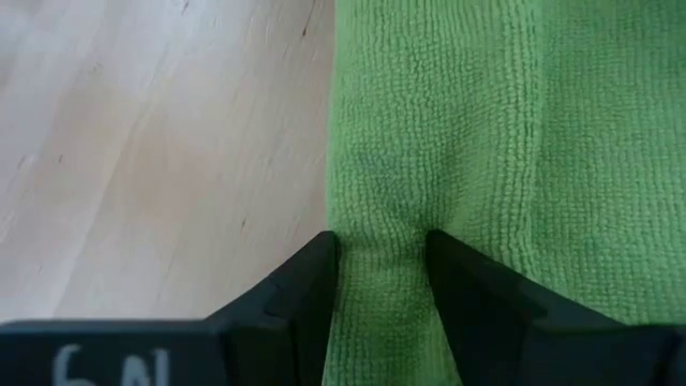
To line the hand up with the green towel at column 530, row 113, how far left or right, and how far up or down?
a) right: 43 mm, down: 43 mm
b) right: 43 mm, up: 43 mm
c) left: 43 mm, up: 43 mm
d) left: 43 mm, down: 43 mm
=> b
